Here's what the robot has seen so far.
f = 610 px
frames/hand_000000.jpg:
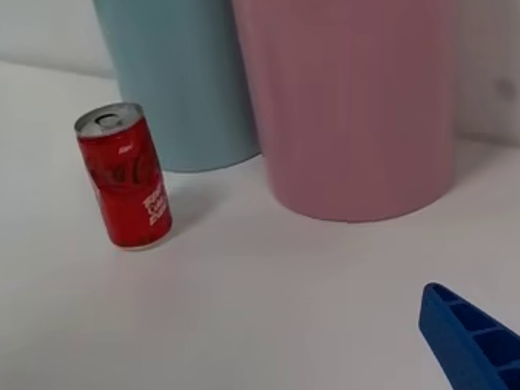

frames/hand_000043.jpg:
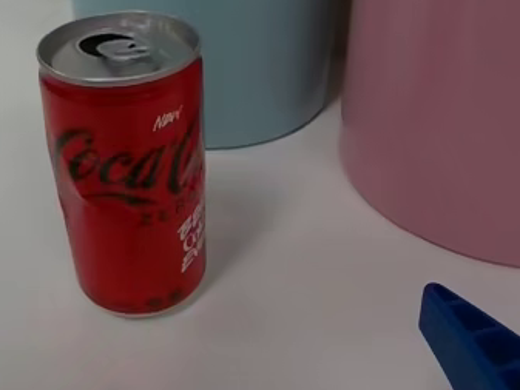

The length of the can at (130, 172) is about 0.109 m.
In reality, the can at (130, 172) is 0.050 m wide.
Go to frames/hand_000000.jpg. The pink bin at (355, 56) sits 0.380 m from the camera.
